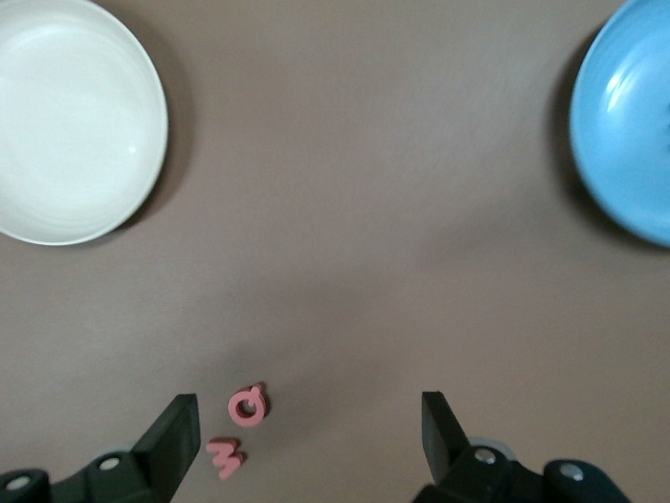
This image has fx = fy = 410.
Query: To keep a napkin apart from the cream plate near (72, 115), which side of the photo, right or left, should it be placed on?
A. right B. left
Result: A
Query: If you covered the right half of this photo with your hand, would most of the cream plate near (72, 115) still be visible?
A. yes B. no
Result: A
